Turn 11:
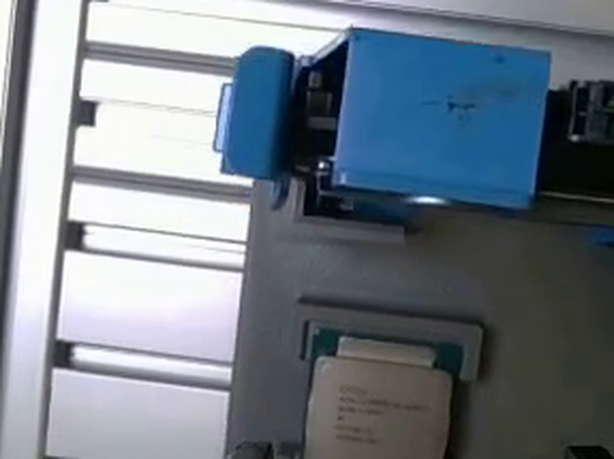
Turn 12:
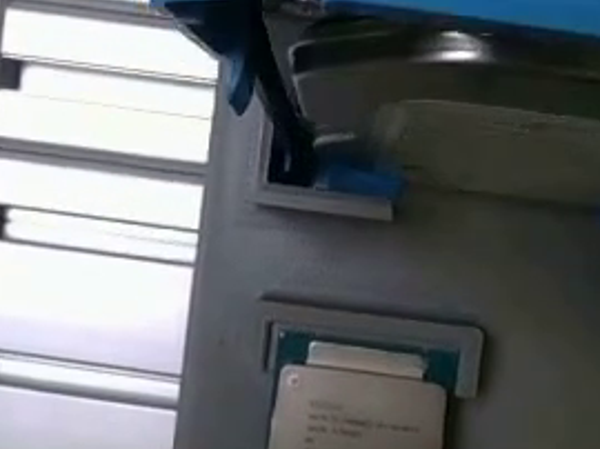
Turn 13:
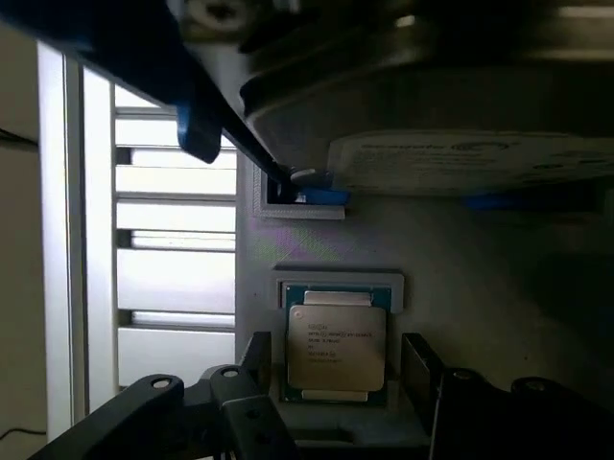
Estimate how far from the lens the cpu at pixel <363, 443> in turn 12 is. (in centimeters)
About 21.1 cm

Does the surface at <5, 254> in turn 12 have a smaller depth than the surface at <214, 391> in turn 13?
No

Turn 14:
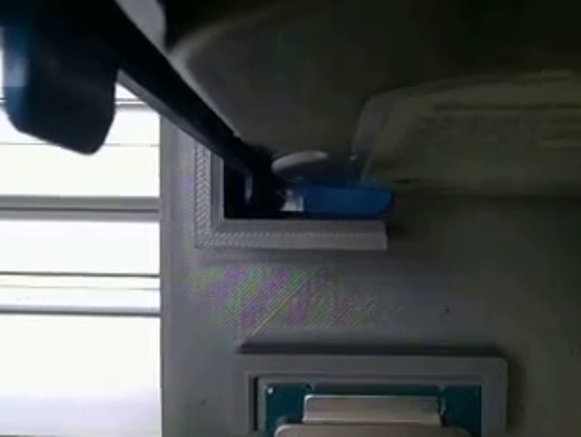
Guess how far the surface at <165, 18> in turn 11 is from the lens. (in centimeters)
About 26.8 cm

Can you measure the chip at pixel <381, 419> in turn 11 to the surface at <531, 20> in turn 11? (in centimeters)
About 13.1 cm

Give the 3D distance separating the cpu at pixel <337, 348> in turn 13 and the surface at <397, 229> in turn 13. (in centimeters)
About 5.8 cm

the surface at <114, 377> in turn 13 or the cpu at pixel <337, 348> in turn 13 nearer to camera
The cpu at pixel <337, 348> in turn 13

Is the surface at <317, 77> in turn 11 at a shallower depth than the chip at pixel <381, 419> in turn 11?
Yes

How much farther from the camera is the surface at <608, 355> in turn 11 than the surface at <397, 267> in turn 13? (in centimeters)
8.6 cm

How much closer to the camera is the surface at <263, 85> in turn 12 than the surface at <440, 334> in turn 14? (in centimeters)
4.3 cm

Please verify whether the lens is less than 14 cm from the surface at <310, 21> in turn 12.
Yes

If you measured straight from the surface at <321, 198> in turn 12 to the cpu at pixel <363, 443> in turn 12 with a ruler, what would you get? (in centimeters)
About 6.5 cm

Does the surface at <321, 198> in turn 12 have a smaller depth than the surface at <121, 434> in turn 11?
Yes

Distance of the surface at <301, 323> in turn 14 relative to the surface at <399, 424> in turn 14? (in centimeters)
About 3.1 cm

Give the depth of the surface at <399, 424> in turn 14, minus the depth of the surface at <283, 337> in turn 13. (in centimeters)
-2.4 cm

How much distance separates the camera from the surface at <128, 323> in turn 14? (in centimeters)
About 17.1 cm

